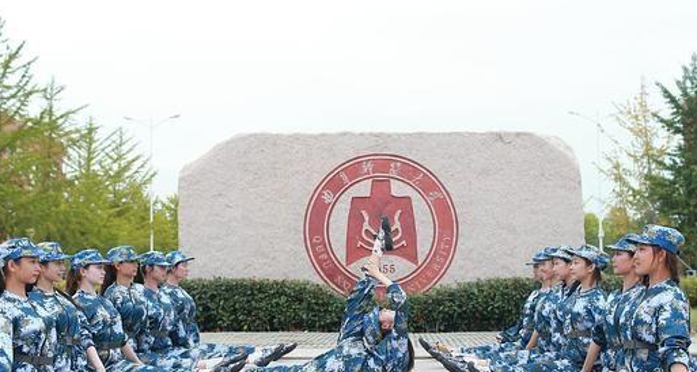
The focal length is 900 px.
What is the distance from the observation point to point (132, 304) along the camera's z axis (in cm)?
784

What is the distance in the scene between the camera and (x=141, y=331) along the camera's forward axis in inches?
320

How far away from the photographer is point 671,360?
475 cm

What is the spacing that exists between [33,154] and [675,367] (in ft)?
90.1

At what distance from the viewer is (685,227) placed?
2902cm

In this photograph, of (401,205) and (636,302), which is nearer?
(636,302)

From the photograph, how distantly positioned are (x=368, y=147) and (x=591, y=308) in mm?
8204

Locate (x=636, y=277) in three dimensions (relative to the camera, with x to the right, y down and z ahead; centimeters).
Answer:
(176, 56, 548)

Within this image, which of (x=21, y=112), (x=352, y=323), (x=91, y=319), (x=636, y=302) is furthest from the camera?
(x=21, y=112)

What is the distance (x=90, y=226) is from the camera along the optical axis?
30.9 metres

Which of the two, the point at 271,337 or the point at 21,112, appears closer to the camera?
the point at 271,337

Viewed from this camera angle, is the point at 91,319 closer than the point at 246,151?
Yes

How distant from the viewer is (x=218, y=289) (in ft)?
45.8

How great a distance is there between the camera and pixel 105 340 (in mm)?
6928

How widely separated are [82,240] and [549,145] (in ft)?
68.9

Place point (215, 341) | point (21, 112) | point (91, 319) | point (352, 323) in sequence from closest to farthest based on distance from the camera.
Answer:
point (91, 319)
point (352, 323)
point (215, 341)
point (21, 112)

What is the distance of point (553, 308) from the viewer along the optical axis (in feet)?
25.3

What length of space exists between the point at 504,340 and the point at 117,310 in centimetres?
419

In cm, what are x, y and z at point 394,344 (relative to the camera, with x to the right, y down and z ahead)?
(41, 141, 802)

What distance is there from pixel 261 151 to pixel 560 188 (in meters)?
4.96

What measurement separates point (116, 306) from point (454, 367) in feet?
9.57

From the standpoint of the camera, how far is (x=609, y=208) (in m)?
32.7

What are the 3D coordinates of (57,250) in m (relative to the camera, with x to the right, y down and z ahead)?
(-1.77, 0.39, 5.52)
